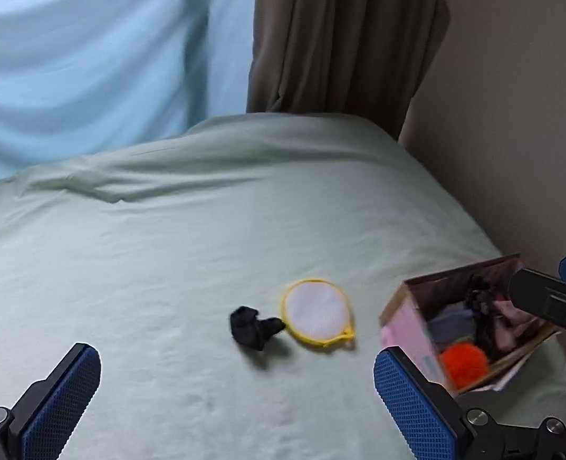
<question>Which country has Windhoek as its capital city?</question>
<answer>Windhoek is the capital of Namibia.</answer>
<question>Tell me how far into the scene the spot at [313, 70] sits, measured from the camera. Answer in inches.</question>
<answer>About 30.3 in</answer>
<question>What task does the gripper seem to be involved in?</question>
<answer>Tidying small items into a box</answer>
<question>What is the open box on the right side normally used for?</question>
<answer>It is used for holding and storing things.</answer>
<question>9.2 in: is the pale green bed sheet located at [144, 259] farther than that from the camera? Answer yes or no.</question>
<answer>Yes</answer>
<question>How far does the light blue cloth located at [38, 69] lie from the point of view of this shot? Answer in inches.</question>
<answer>About 22.5 in</answer>
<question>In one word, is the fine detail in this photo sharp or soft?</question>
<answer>Soft</answer>
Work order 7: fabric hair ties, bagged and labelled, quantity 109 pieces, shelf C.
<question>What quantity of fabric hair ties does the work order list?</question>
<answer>109 pieces</answer>
